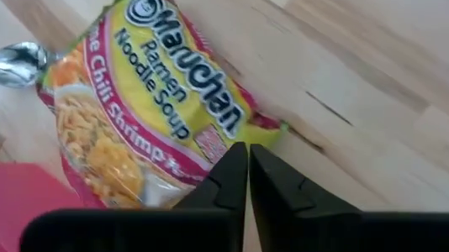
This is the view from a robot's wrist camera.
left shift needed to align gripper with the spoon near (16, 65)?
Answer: Yep.
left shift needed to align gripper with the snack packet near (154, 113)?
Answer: Yep.
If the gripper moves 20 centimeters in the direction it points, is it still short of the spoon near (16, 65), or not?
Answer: Nope.
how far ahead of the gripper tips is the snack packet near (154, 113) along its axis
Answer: 33 millimeters.
